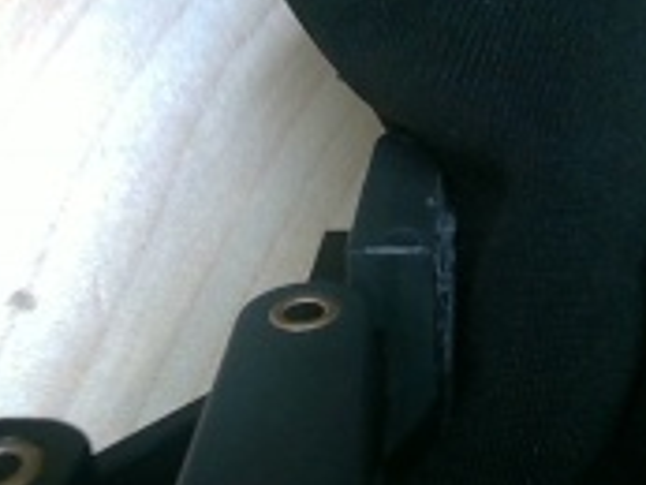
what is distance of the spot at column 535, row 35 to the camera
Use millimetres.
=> approximately 84 millimetres
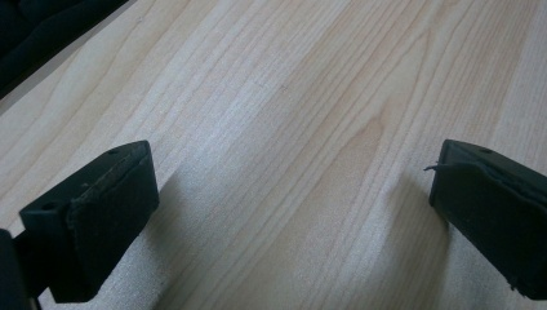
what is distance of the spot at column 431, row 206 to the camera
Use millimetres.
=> approximately 98 millimetres
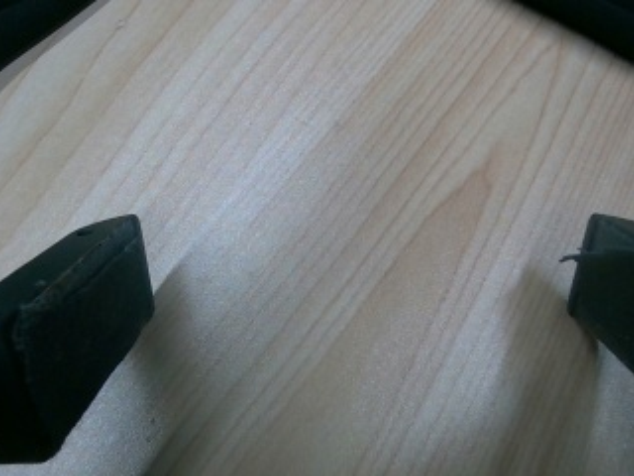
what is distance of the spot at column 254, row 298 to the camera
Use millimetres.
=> approximately 100 millimetres
